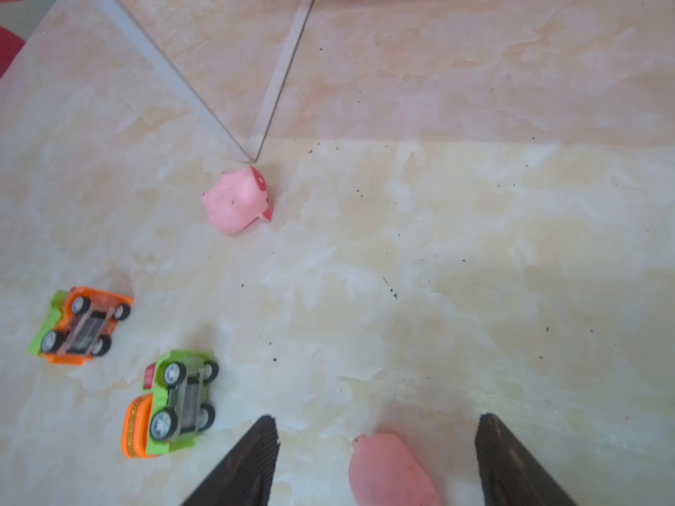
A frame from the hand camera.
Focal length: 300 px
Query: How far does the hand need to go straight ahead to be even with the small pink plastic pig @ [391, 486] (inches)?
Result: Approximately 0.4 in.
